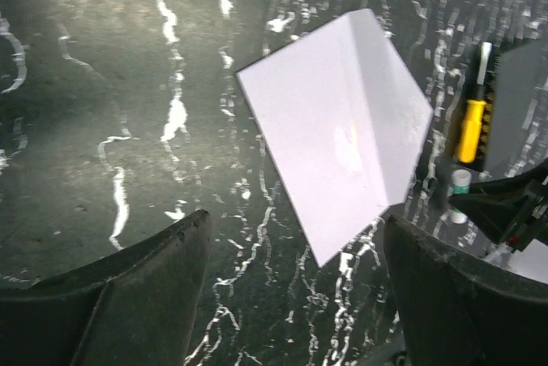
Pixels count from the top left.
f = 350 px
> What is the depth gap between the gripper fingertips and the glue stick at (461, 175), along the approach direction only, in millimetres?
~217 mm.
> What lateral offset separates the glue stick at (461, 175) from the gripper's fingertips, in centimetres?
Right by 21.7 cm.
